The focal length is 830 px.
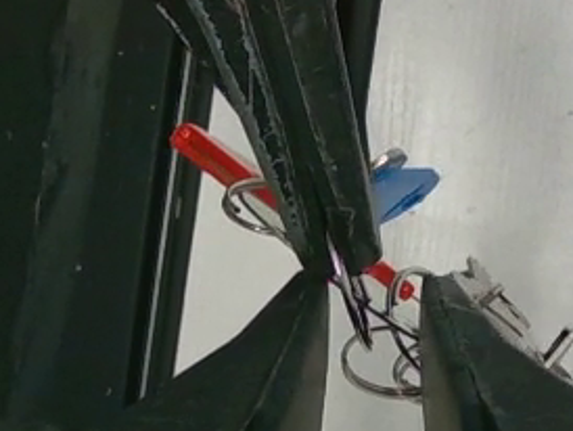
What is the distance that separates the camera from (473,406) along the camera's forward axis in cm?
8.6

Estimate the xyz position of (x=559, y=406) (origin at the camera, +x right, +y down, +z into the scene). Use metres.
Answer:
(0.028, 0.020, 0.083)

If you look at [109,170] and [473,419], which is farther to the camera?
[109,170]

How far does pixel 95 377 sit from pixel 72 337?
2.4cm

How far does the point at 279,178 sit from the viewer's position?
122 mm

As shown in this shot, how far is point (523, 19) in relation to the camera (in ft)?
1.196

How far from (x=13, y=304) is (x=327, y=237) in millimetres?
353

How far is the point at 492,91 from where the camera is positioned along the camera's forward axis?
0.367 m

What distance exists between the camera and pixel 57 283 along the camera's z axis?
1.434 ft

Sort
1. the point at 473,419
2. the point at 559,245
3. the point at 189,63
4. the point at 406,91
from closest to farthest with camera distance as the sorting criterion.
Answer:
the point at 473,419, the point at 559,245, the point at 406,91, the point at 189,63

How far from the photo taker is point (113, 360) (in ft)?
1.393

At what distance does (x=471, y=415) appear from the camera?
0.279ft

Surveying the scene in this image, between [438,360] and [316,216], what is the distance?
0.028 metres

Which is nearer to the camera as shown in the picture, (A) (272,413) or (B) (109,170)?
(A) (272,413)

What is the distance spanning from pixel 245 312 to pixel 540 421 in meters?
0.327

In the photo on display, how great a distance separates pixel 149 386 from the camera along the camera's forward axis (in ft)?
1.379

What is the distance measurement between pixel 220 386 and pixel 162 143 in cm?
34.1

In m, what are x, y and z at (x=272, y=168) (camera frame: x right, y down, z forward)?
(-0.002, -0.007, 0.121)

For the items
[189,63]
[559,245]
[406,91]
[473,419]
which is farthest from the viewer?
[189,63]

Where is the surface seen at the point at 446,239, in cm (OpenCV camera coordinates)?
(7.3, 1.1, 37.0)

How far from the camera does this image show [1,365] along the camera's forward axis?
0.444 m

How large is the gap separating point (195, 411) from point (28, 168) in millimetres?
385

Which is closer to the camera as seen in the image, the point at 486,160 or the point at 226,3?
the point at 226,3
